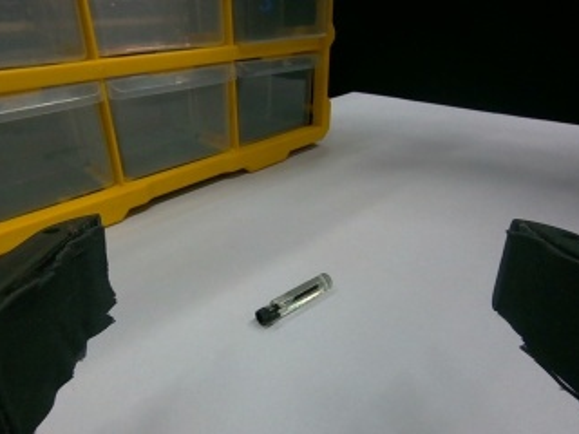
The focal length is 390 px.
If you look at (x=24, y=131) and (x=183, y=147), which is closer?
(x=24, y=131)

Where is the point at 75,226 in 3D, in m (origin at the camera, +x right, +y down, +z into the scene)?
(-0.048, 0.002, 0.084)

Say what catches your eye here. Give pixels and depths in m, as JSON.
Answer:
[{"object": "white table", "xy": [426, 181], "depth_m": 0.383}, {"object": "small vial", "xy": [294, 299], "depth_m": 0.221}]

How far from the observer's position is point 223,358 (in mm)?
187

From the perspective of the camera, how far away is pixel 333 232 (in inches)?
11.64

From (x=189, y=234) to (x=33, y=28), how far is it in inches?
6.52

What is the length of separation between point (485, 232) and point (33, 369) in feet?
0.995

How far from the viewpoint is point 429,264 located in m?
0.262

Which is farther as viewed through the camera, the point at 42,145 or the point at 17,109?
the point at 42,145

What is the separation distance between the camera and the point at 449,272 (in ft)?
0.838

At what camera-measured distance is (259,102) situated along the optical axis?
390 millimetres

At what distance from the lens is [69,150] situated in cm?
27.0

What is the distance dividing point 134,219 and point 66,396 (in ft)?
0.533

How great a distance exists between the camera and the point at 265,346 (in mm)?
195

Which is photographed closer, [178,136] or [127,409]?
[127,409]

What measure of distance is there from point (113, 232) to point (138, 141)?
7.6 cm

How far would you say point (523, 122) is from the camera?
57.2 centimetres

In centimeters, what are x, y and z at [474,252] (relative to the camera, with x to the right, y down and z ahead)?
(12.6, 2.4, 27.6)
